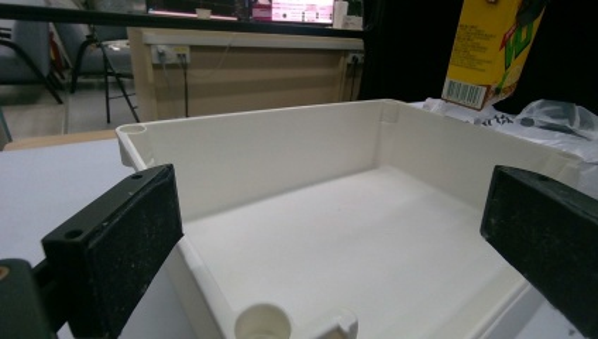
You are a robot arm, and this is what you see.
What's the depth to point (278, 72)? Give it in cm. Digits only.
=> 167.0
Tell me how far it is between point (95, 50) and point (96, 194). Give it in cm. Digits only.
=> 278.6
Tell me: point (157, 307) or point (96, 194), which is nearer the camera?
=> point (157, 307)
Which is nearer in depth, point (395, 167) or point (95, 50)?
=> point (395, 167)
Say how far point (395, 167) is from point (470, 92). Give it in cm. Digits only.
=> 12.2
